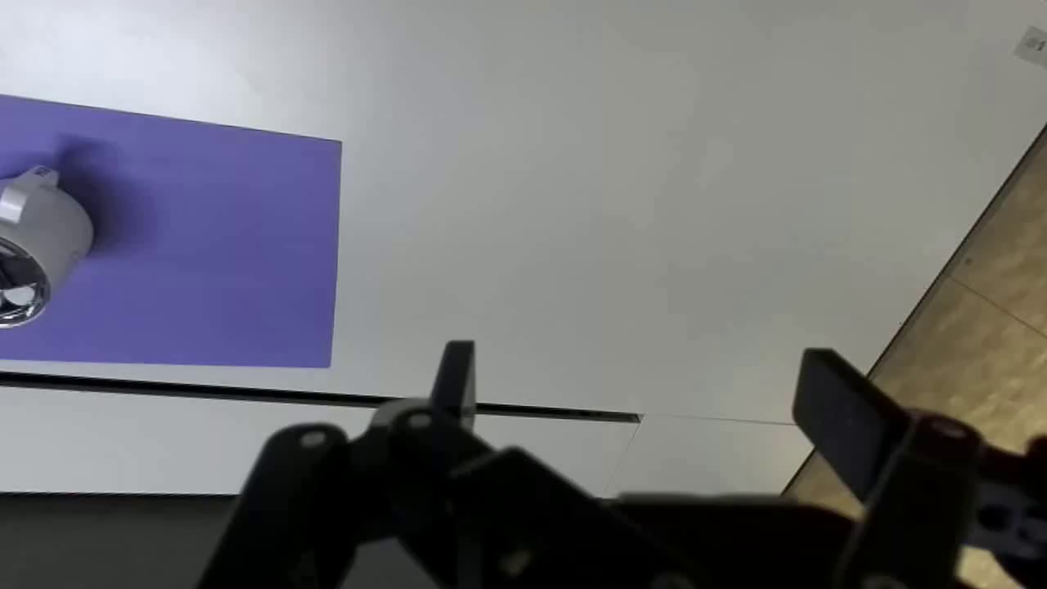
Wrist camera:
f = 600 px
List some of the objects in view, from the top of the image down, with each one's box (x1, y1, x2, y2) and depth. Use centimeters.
1. purple placemat: [0, 96, 340, 367]; 56.3 cm
2. white mug: [0, 166, 93, 328]; 46.1 cm

